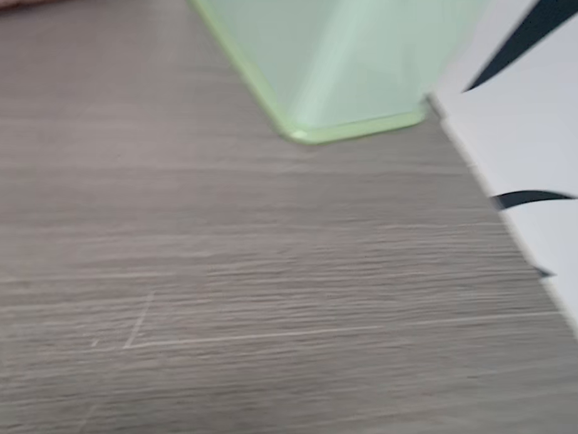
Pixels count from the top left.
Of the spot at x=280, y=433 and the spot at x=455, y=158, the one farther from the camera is the spot at x=455, y=158.
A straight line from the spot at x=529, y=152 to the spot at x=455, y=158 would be 73 mm long.
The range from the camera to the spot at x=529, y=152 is 361 mm.
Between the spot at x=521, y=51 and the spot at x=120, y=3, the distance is 294 mm.
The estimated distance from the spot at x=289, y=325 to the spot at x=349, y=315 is 32 mm.
